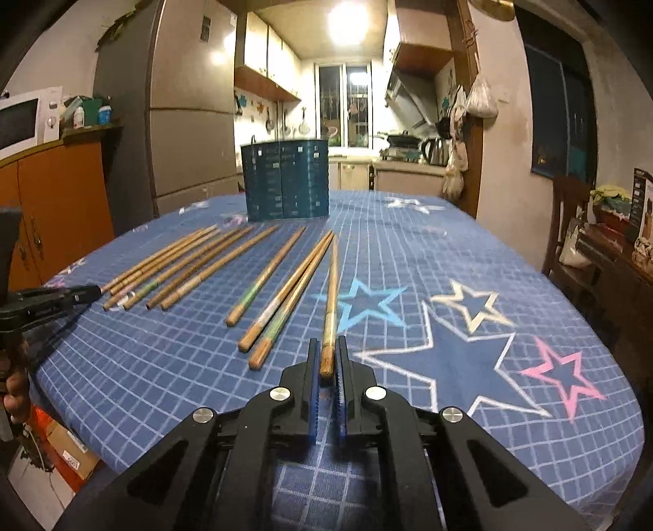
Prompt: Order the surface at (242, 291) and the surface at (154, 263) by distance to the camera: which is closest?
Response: the surface at (242, 291)

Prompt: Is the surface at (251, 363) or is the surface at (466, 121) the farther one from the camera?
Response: the surface at (466, 121)

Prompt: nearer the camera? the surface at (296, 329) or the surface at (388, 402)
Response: the surface at (388, 402)

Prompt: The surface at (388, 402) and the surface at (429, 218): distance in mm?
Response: 423 mm

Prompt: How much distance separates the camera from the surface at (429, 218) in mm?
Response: 429 mm

